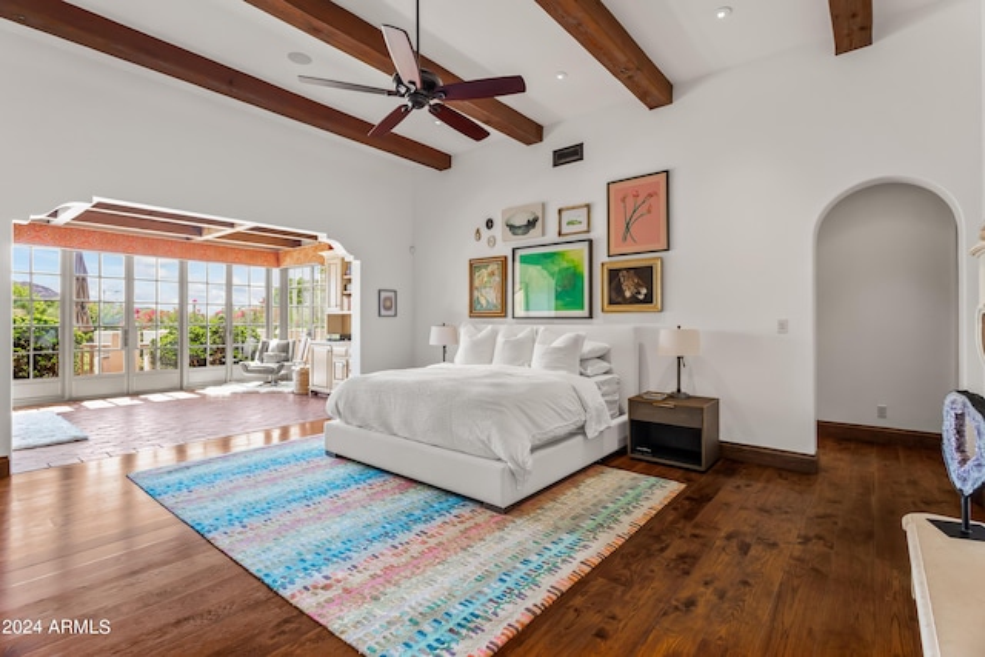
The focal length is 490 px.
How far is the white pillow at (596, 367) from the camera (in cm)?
445.7
